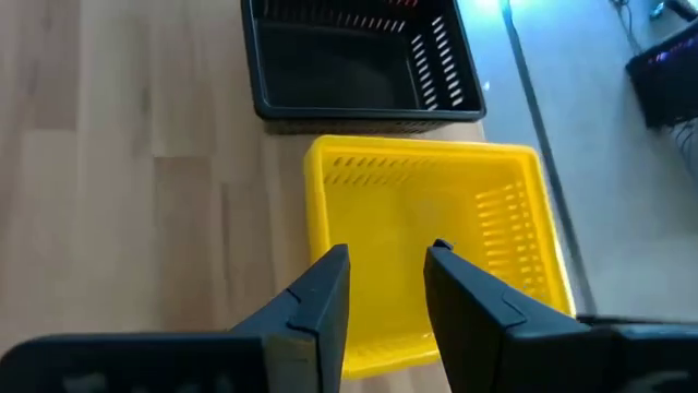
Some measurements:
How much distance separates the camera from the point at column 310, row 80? 32 cm
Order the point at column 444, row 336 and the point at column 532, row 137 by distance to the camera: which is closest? The point at column 444, row 336
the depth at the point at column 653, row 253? 191 cm
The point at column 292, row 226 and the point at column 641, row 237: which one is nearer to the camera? The point at column 292, row 226
